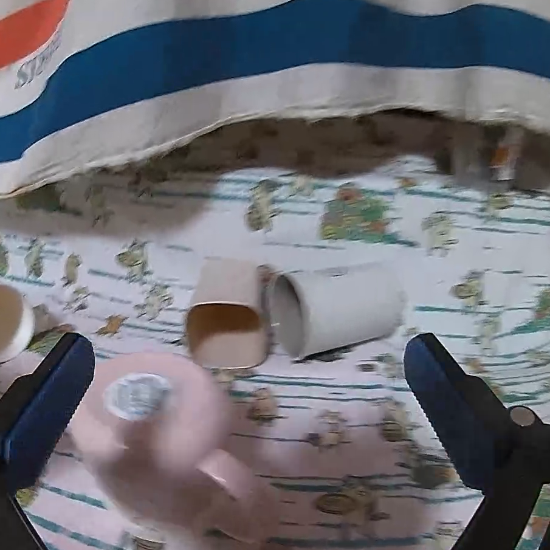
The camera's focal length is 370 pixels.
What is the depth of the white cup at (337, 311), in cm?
33.7
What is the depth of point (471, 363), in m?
0.336
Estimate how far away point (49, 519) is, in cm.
15.1
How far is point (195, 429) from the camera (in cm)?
14.6
